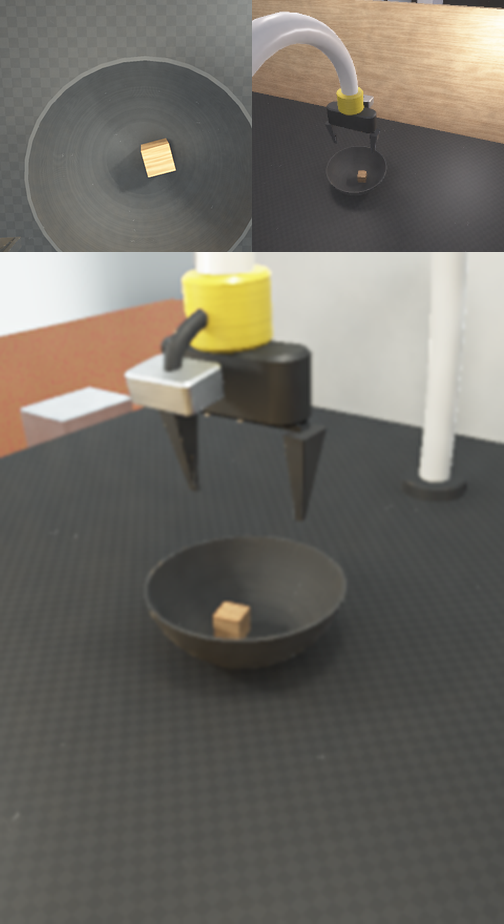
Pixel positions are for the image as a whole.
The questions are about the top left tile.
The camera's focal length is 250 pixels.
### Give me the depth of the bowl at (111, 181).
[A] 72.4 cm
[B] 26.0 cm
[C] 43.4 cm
[B]

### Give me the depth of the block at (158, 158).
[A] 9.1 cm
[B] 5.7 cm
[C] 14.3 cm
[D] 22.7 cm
[D]

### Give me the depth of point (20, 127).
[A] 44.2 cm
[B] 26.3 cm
[B]

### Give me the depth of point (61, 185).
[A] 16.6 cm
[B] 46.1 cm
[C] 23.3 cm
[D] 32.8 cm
[C]

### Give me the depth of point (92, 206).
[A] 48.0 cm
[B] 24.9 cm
[B]

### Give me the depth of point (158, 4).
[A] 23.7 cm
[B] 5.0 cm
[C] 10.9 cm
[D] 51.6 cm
[A]

